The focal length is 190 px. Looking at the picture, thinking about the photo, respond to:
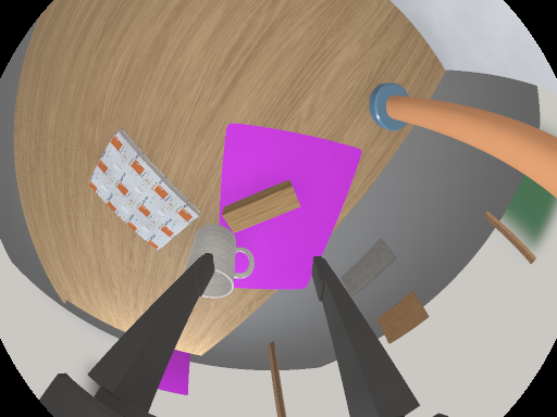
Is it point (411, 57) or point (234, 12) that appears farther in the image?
point (411, 57)

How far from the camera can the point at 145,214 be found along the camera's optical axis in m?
0.31

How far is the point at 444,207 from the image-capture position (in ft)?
4.48

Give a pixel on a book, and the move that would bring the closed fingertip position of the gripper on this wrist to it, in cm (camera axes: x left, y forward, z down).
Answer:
(140, 192), offset (24.0, 15.7, -6.9)

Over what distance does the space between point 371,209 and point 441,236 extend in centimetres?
128.6

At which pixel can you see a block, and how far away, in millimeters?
(261, 206), 321 millimeters

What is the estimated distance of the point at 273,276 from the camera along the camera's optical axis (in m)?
0.47

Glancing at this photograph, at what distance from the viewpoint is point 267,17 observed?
0.18 metres

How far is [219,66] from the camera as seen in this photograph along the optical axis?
21.9cm

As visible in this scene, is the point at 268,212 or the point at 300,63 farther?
the point at 268,212

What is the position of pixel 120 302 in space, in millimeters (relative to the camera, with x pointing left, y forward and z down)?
(608, 492, 361)

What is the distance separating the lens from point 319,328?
7.302 ft

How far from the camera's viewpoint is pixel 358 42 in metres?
0.21

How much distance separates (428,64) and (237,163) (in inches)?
17.46

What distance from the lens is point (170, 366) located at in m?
1.23

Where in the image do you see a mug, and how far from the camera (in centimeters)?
[223, 258], 29.9 centimeters

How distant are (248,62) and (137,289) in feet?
2.17

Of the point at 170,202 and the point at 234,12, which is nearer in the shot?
the point at 234,12

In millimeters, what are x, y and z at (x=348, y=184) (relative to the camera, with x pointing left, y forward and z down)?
(-136, 352, -47)

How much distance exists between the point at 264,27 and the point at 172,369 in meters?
2.38
